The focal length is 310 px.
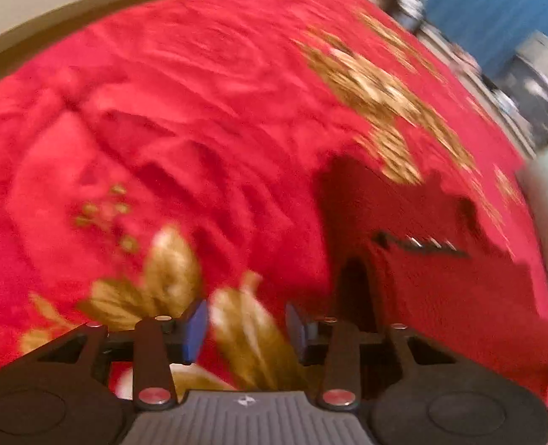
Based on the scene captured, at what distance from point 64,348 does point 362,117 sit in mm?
433

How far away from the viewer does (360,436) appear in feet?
0.157

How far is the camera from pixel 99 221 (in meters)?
0.176

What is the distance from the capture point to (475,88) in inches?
64.67

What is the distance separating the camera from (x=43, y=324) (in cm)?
13.3

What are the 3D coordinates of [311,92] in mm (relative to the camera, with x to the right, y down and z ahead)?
(50, -165, 374)

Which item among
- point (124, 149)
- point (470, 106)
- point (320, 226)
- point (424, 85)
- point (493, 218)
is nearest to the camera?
point (124, 149)

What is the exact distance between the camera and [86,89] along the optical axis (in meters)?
0.212

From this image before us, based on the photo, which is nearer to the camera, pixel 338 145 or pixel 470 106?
pixel 338 145

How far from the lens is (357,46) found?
608 mm

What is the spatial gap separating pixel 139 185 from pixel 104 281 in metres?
0.072

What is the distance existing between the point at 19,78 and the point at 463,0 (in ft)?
9.092

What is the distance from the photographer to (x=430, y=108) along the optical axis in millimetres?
655

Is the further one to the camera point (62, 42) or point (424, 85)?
point (424, 85)

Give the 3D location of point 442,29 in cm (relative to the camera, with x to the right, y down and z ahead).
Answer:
(138.8, -153.9, 189.1)

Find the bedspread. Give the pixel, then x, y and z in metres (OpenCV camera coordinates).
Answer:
(139, 125), at (-0.102, -0.076, 0.218)

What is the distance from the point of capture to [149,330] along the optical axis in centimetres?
9.0

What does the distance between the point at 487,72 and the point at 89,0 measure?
2767mm
